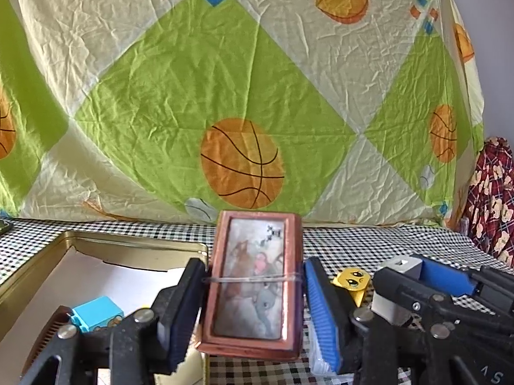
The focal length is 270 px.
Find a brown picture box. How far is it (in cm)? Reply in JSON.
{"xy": [252, 309], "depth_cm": 10.0}
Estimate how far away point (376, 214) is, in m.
0.57
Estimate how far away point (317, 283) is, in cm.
9.7
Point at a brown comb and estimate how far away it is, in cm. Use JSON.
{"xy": [61, 316], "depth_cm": 17.7}
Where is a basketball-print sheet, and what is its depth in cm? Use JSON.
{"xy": [182, 61], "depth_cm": 38.9}
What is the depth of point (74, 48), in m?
0.33
